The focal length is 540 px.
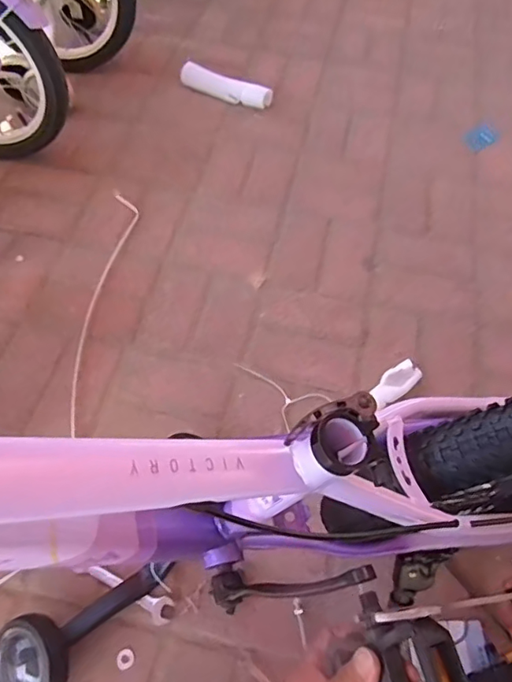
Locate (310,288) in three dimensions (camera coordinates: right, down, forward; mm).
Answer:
(103, -98, 1009)

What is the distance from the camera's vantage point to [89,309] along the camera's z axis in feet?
3.18

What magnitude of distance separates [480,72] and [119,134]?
0.97 m

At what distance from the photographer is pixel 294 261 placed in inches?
40.96

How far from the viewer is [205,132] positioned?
122.3 cm

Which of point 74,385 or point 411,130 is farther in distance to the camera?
point 411,130

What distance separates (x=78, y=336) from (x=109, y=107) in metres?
0.66

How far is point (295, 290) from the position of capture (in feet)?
3.30

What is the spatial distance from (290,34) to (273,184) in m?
0.65

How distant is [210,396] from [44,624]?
0.40 meters

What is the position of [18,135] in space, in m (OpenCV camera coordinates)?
(-0.485, -0.419, 1.101)

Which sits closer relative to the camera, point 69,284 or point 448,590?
point 448,590

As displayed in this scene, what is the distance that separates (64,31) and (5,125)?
0.28 m

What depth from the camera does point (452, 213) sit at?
3.752 feet

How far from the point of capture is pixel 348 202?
115.4 cm

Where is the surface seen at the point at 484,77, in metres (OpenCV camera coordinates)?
(0.609, -0.701, 1.433)

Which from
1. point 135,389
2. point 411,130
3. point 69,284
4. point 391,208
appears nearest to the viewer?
point 135,389

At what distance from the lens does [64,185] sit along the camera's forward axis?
1120 millimetres

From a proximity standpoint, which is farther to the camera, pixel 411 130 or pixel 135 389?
pixel 411 130

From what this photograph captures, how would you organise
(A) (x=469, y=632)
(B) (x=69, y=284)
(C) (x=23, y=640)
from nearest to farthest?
(C) (x=23, y=640) < (A) (x=469, y=632) < (B) (x=69, y=284)

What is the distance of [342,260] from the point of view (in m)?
1.05

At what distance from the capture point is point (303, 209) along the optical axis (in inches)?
44.11

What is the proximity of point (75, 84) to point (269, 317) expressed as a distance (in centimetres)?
82.0
